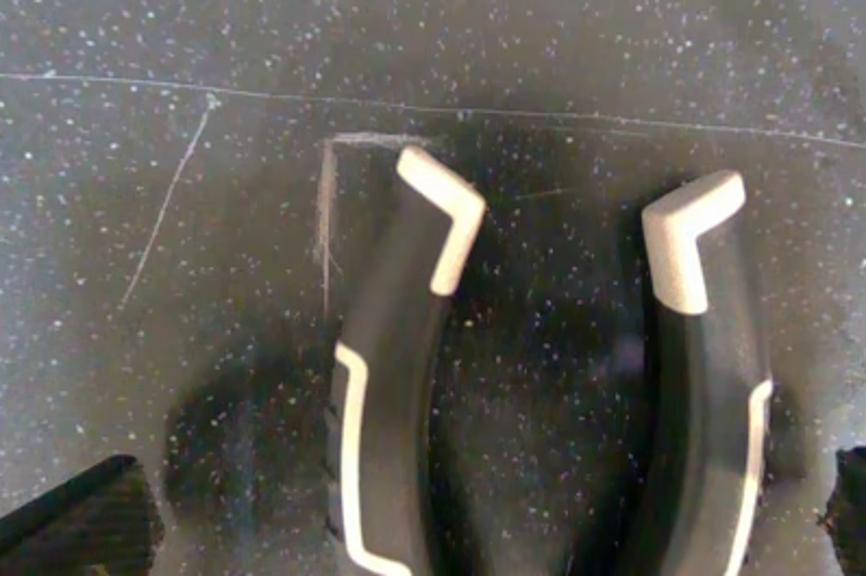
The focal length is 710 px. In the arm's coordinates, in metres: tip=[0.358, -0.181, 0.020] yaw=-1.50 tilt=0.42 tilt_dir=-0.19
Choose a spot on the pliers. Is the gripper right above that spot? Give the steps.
Pliers: pixel (394, 387)
Going straight down, the gripper lands at: (474, 480)
Error right in the picture ≈ -0.010 m
Error up in the picture ≈ 0.019 m
Picture right, in the arm's axes = (cos(yaw), sin(yaw)) = (cos(-1.50), sin(-1.50)) = (0.071, -0.997)
Picture up, in the arm's axes = (-sin(yaw), cos(yaw)) = (0.997, 0.071)
Move = error right × picture right + error up × picture up = -0.010 × (0.071, -0.997) + 0.019 × (0.997, 0.071) = (0.018, 0.011) m
Target = tip + move = (0.358, -0.181) + (0.018, 0.011) = (0.376, -0.170) m
Distance to move = √(0.018² + 0.011²) = 0.021 m
Lined up (within 0.02 m)? 0.021 ≥ 0.02, so no
